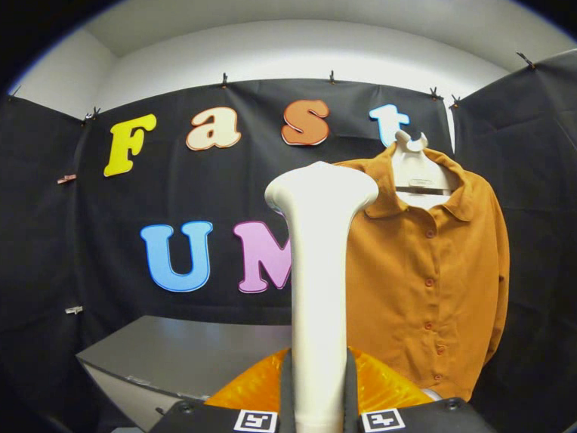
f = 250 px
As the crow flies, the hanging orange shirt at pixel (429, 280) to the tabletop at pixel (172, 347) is 565 mm.
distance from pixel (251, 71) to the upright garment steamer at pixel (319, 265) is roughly 1275 mm
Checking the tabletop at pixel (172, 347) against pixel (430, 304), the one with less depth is pixel (430, 304).
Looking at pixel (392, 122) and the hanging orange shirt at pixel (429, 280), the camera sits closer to the hanging orange shirt at pixel (429, 280).
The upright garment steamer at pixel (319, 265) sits 130 mm from the camera.
